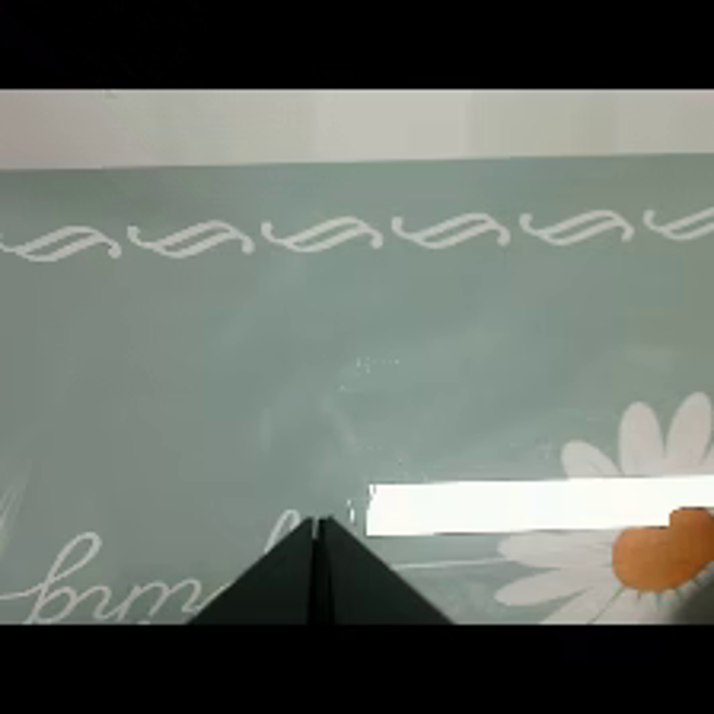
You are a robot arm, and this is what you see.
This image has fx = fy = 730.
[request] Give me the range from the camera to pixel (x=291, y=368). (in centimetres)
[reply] Somewhere near 22 cm.
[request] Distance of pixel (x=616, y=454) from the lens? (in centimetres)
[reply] That's 24 cm.
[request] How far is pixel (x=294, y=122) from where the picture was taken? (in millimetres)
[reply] Close to 193 mm.
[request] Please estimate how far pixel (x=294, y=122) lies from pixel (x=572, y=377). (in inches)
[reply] It's about 5 in.
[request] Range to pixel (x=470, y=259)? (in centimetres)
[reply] 21 cm.
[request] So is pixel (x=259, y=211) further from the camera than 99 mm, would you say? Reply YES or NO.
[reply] YES
